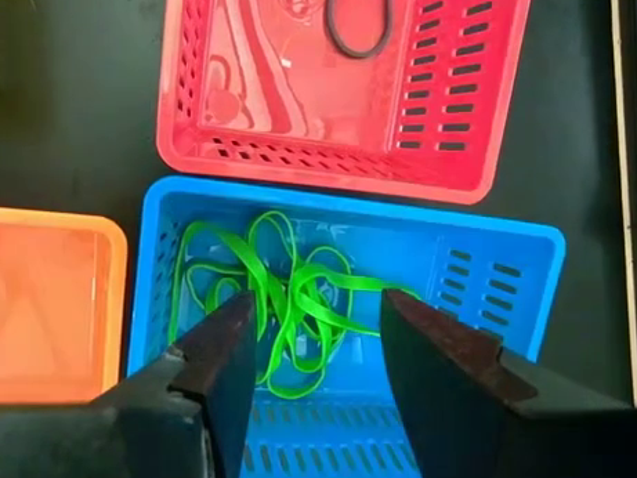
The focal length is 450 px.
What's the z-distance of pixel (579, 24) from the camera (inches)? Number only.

9.1

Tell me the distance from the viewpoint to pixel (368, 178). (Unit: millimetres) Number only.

149

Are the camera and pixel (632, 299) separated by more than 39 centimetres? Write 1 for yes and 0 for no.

0

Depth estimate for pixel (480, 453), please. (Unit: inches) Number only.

2.6

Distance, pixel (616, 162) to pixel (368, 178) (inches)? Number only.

7.0

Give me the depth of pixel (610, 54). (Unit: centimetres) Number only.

23.9

